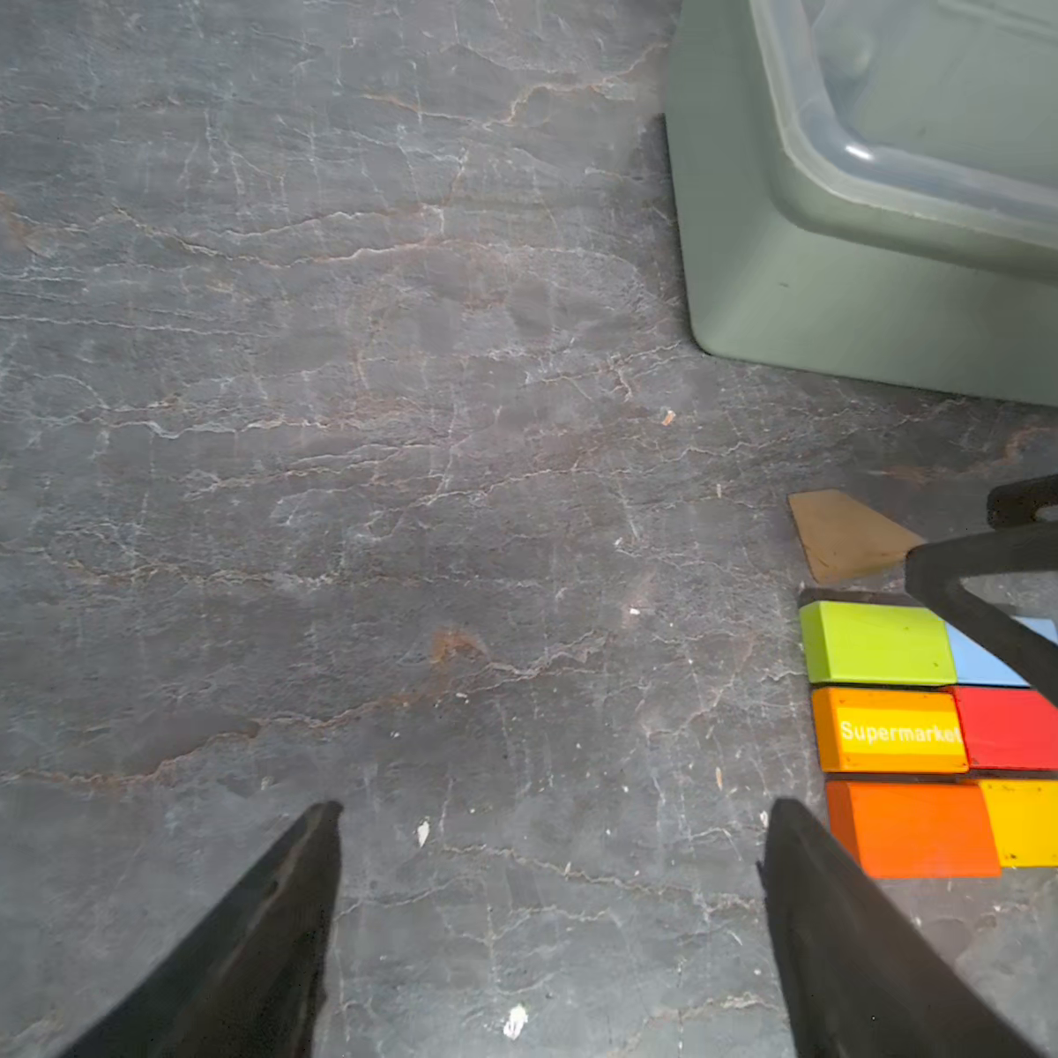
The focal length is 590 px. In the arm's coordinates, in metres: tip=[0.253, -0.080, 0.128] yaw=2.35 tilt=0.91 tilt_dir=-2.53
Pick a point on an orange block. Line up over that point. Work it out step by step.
Orange block: pixel (916, 831)
Spot straight below the gripper: (477, 821)
Error right in the image ≈ 0.163 m
Error up in the image ≈ -0.005 m
Image right, in the arm's axes = (cos(yaw), sin(yaw)) = (cos(2.35), sin(2.35)) = (-0.703, 0.711)
Image up, in the arm's axes = (-sin(yaw), cos(yaw)) = (-0.711, -0.703)
Move = error right × image right + error up × image up = 0.163 × (-0.703, 0.711) + (-0.005) × (-0.711, -0.703) = (-0.111, 0.119) m
Goal = tip + move = (0.253, -0.080) + (-0.111, 0.119) = (0.142, 0.039) m
Distance to move = √((-0.111)² + 0.119²) = 0.163 m
Already lined up (within 0.02 m)? 0.163 ≥ 0.02, so no
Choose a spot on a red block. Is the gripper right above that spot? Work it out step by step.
Red block: pixel (1016, 733)
Spot straight below the gripper: (477, 821)
Error right in the image ≈ 0.219 m
Error up in the image ≈ 0.028 m
Image right, in the arm's axes = (cos(yaw), sin(yaw)) = (cos(2.35), sin(2.35)) = (-0.703, 0.711)
Image up, in the arm's axes = (-sin(yaw), cos(yaw)) = (-0.711, -0.703)
Move = error right × image right + error up × image up = 0.219 × (-0.703, 0.711) + 0.028 × (-0.711, -0.703) = (-0.174, 0.136) m
Goal = tip + move = (0.253, -0.080) + (-0.174, 0.136) = (0.079, 0.056) m
Distance to move = √((-0.174)² + 0.136²) = 0.221 m
Lined up (within 0.02 m)? 0.221 ≥ 0.02, so no
